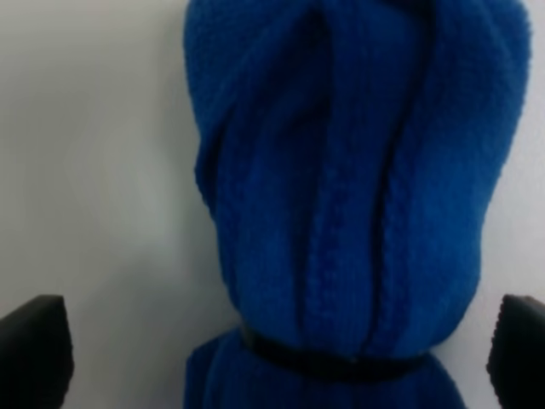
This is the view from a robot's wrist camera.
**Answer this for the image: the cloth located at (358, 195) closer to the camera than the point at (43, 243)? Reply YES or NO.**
YES

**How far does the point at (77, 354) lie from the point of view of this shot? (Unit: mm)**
160

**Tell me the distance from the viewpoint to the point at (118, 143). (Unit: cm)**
14.8

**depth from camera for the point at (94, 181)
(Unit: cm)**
15.0

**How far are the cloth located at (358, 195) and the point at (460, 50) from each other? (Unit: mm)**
30

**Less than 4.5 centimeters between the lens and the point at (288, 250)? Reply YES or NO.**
NO

